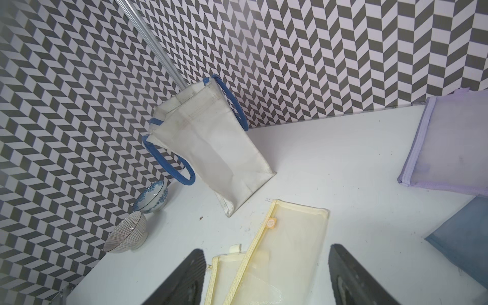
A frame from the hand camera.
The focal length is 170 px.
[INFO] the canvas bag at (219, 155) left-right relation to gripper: left
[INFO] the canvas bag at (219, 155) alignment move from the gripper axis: 8.1 centimeters to the left / 6.4 centimeters down
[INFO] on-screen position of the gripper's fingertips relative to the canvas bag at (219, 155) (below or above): below
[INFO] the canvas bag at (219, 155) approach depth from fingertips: 25.8 centimeters
